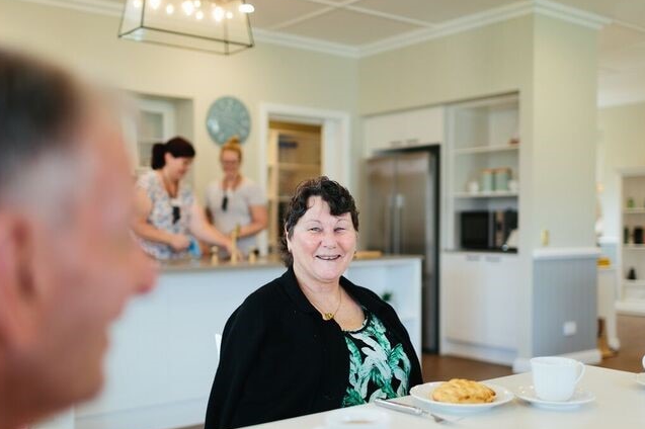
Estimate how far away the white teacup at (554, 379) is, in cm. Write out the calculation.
Opposite edges: (530, 371), (584, 371)
Physical span ≈ 11.3 cm
Apparent span = 584 - 530 = 54 px
Focal length ≈ 760 px
Distance = focal length * physical span / apparent span = 760 * 11.3 / 54 = 159.0 cm
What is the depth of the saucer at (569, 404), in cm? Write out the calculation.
Opposite edges: (515, 394), (593, 401)
Physical span ≈ 16.5 cm
Apparent span = sqrt((593 - 515)^2 + (401 - 394)^2) = 78 px
Distance = focal length * physical span / apparent span = 760 * 16.5 / 78 = 160.8 cm
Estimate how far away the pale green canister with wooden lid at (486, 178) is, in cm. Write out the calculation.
Opposite edges: (487, 168), (487, 192)
Physical span ≈ 19.7 cm
Apparent span = 192 - 168 = 24 px
Distance = focal length * physical span / apparent span = 760 * 19.7 / 24 = 623.8 cm
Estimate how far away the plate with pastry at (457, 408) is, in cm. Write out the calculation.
Opposite edges: (409, 394), (514, 396)
Physical span ≈ 21.8 cm
Apparent span = sqrt((514 - 409)^2 + (396 - 394)^2) = 105 px
Distance = focal length * physical span / apparent span = 760 * 21.8 / 105 = 157.8 cm
